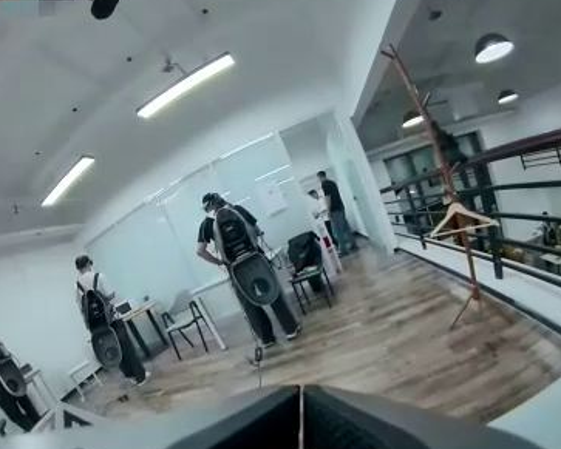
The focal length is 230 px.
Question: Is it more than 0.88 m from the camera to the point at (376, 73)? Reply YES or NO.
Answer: YES

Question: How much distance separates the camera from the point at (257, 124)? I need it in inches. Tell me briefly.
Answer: Measured from the camera, the point at (257, 124) is 133.8 in away.

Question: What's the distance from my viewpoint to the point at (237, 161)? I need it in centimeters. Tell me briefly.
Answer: The point at (237, 161) lies at roughly 350.0 cm from the camera.

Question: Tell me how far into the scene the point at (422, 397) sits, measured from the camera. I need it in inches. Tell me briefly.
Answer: The distance between the lens and the point at (422, 397) is 30.5 in.

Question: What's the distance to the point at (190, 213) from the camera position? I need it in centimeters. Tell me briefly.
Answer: From the lens, the point at (190, 213) is about 359.1 cm away.

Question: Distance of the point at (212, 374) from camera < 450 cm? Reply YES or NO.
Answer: YES

